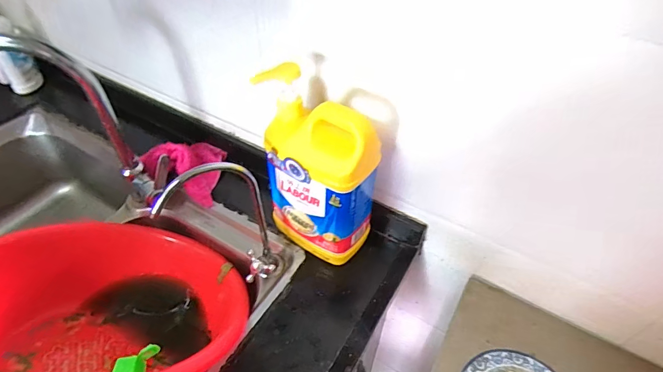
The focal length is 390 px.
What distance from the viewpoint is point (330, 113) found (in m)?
0.457

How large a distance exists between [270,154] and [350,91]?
13.6cm

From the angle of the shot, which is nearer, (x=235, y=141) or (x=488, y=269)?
(x=488, y=269)

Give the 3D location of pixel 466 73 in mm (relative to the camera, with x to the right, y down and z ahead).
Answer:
(175, -146, 501)

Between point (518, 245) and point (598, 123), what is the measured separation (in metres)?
0.184

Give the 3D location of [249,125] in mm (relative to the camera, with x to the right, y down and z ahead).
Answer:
(-152, -113, 717)

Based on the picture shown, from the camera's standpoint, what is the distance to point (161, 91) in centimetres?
79.2

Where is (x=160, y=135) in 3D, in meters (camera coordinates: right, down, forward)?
(-0.404, -0.119, 0.913)

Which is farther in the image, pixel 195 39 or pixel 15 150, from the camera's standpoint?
pixel 15 150

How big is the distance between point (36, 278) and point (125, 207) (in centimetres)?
18.3

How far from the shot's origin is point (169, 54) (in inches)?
28.19

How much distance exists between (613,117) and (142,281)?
0.724 m

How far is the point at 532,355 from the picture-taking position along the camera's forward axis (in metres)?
0.512

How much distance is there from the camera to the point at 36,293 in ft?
1.829

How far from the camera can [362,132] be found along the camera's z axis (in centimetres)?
44.4

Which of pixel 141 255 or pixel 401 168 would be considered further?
pixel 141 255

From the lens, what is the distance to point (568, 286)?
515mm

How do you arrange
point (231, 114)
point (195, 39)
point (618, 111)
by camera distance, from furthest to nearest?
point (231, 114) → point (195, 39) → point (618, 111)

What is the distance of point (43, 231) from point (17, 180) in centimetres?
54.5

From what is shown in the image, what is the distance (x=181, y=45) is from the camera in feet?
2.208

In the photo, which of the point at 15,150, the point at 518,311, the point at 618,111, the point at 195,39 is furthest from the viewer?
the point at 15,150

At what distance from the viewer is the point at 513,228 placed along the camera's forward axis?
53.2cm

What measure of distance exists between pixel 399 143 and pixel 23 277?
1.838 ft
